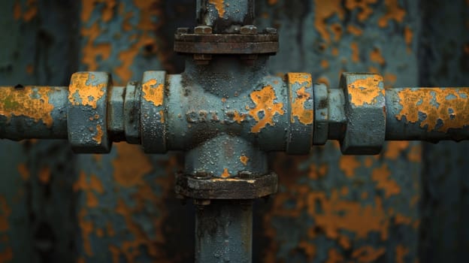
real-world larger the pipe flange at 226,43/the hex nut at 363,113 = the pipe flange
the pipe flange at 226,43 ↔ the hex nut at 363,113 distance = 14.3 cm
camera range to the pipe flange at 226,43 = 92.0 cm
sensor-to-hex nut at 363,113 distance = 93.3 cm
